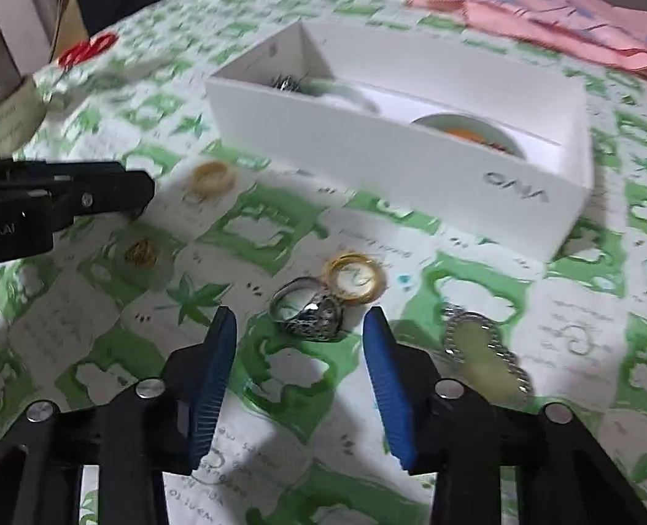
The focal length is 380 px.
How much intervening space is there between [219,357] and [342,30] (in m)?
0.208

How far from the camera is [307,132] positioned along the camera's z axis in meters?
0.164

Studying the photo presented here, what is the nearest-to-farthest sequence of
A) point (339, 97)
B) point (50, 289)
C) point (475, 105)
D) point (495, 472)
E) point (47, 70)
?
point (495, 472)
point (50, 289)
point (475, 105)
point (339, 97)
point (47, 70)

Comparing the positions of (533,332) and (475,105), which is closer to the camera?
(533,332)

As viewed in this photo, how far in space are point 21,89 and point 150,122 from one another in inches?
6.00

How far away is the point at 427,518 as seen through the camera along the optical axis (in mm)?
94

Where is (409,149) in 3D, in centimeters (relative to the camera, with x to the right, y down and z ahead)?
(3.4, -4.4, 14.2)

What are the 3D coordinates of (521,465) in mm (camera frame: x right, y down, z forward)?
(42, 44, 64)

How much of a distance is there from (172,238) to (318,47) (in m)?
0.161

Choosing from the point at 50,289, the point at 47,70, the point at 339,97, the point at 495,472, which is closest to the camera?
the point at 495,472

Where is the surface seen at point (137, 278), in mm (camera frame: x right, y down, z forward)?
(-81, 8, 153)

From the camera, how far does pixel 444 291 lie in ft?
0.465

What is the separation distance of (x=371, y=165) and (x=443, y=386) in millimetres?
108

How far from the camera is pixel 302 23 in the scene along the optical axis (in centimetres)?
21.4

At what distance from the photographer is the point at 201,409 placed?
0.242 ft

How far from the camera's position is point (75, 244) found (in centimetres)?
16.7

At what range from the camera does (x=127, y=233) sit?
0.169m

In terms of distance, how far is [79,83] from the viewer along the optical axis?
28.8cm

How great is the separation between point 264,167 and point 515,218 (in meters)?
0.125

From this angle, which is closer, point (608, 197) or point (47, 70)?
point (608, 197)

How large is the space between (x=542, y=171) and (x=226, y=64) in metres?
0.162

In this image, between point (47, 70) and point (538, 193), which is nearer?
point (538, 193)

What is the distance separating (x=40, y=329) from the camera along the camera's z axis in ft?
0.448
